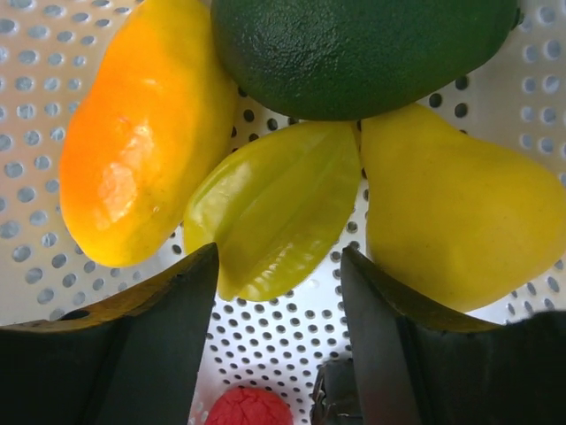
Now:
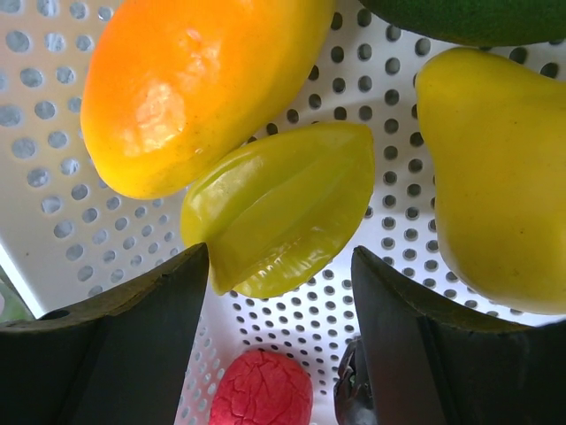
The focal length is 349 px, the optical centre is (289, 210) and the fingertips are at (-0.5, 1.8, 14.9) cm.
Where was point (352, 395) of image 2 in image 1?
[324, 416]
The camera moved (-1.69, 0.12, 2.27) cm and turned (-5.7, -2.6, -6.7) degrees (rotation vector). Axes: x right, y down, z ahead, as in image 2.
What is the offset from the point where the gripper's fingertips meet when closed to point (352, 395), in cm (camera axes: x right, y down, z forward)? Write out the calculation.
Same point in image 1: (324, 416)
Lens distortion: small
Corrected for the turn = (324, 416) rotated by (5.7, 2.6, 6.7) degrees = (317, 376)
Parallax in x = 317 - 352 = -35 px
Pixels from centre = 317 - 289 = 28 px
Depth = (focal length × move right - pixels from centre × move ahead) / parallax = (349 × (-1.69) - 28 × 2.27) / (-35) = (-589.81 - 63.56) / (-35) = -653.37 / (-35) = 18.7 cm
Right of the camera = (x - centre x) × depth / focal length = (352 - 289) × 18.7 / 349 = 3.4 cm
Down from the camera = (y - centre y) × depth / focal length = (395 - 210) × 18.7 / 349 = 9.9 cm
From the fingertips = (right, down, depth) - fingertips = (3.4, 9.9, 18.7) - (-0.5, 1.8, 14.9) = (3.9, 8.1, 3.8) cm
Between the fingers? no
